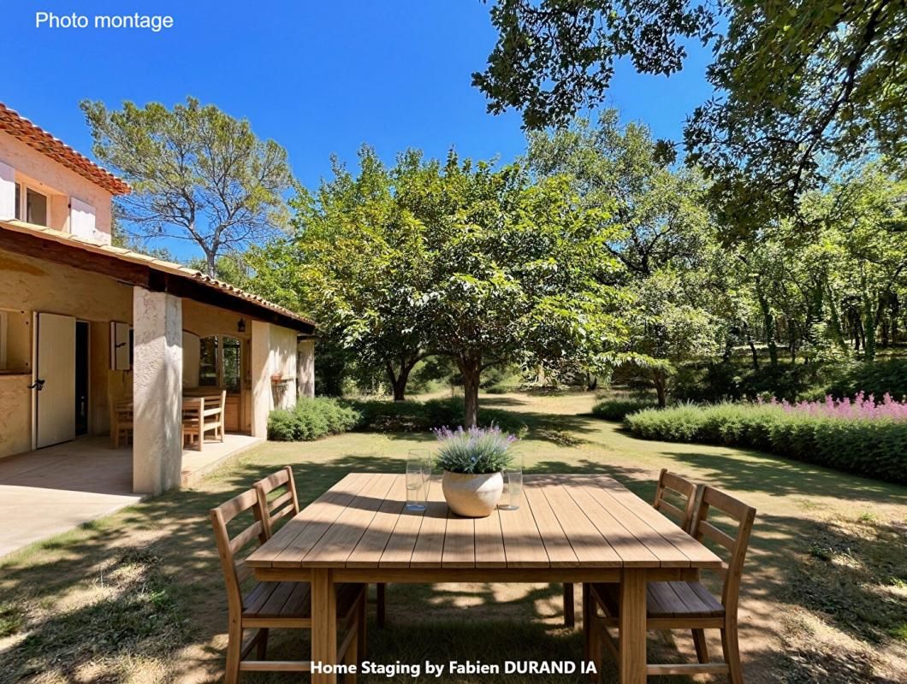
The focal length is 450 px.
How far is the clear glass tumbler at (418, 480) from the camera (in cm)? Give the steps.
Opposite edges: (418, 449), (418, 511)
Actual size ≈ 33.5 cm
Size in pixels = 511 - 449 = 62 px
Distance = focal length * actual size / size in pixels = 450 * 33.5 / 62 = 243.1 cm
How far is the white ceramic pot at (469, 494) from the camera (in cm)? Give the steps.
Opposite edges: (442, 490), (503, 490)
Actual size ≈ 29.9 cm
Size in pixels = 503 - 442 = 61 px
Distance = focal length * actual size / size in pixels = 450 * 29.9 / 61 = 220.6 cm
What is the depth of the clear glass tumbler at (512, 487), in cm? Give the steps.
Opposite edges: (515, 458), (508, 510)
Actual size ≈ 28.5 cm
Size in pixels = sqrt((515 - 508)^2 + (510 - 458)^2) = 52 px
Distance = focal length * actual size / size in pixels = 450 * 28.5 / 52 = 246.6 cm
